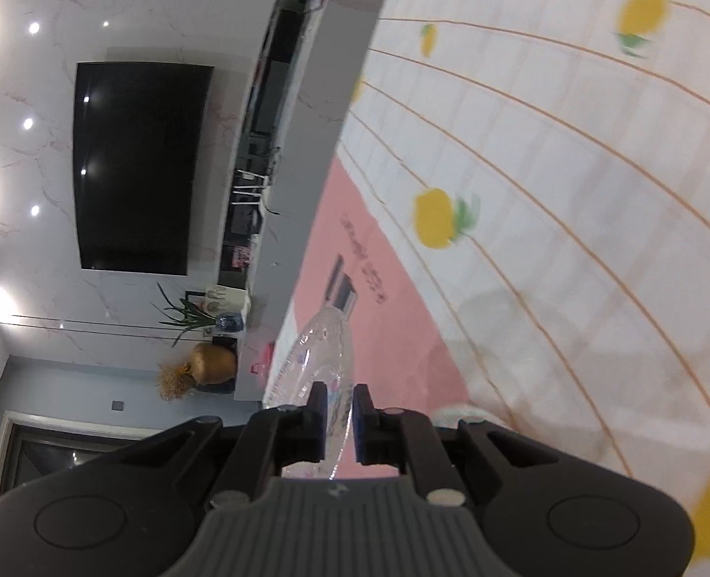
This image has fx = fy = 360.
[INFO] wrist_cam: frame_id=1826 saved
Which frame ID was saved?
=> The saved frame ID was 1826.
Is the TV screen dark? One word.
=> Yes
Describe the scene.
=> A black gripper reaches over a white cloth with orange lines and yellow fruit prints, with a pink area and a clear plastic dish on it. Beyond it, a black TV hangs on a pale marble-look wall, near a plant and a brown vase. The view is turned on its side.
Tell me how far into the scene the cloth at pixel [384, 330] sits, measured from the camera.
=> 33.4 centimeters
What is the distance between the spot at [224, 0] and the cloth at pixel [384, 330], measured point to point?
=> 167.8 centimeters
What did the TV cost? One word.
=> Unknown
